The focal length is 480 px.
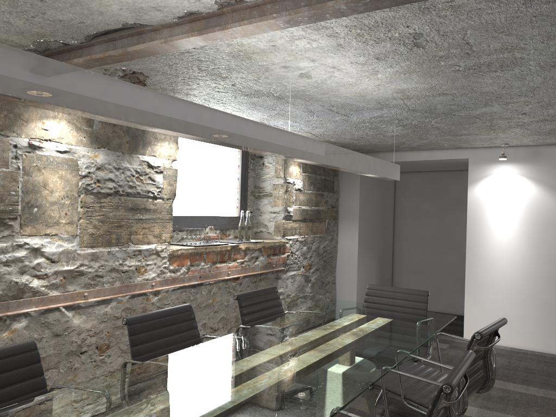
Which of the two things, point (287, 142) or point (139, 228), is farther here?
point (139, 228)

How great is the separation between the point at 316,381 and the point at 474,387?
1.07 m

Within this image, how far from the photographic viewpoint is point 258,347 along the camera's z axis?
7.78 feet

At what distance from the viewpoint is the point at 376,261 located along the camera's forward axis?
6651mm

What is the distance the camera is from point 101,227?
3.13 m

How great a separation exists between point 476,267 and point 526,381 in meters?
1.50

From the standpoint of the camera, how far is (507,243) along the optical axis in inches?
203

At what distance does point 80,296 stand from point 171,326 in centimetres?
77

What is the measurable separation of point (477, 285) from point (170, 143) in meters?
3.71

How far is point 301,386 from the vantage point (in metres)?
1.85

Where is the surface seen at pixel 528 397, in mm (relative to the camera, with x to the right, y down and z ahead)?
(1938, 1459, 3724)

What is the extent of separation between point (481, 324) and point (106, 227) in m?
4.15

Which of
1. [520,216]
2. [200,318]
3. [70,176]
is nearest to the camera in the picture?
[70,176]

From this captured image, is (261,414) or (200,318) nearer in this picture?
(261,414)

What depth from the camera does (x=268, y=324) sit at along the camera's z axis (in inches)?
112

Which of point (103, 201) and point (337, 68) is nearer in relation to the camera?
point (337, 68)

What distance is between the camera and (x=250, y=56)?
95.2 inches

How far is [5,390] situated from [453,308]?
6119 mm

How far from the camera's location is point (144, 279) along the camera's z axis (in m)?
3.43

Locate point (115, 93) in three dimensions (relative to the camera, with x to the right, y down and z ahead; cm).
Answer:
(-45, -32, 134)

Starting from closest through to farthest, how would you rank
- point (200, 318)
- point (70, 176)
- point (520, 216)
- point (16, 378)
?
1. point (16, 378)
2. point (70, 176)
3. point (200, 318)
4. point (520, 216)

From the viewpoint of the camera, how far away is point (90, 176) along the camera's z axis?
3042mm

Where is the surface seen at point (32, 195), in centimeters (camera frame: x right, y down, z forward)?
(-139, -8, 274)
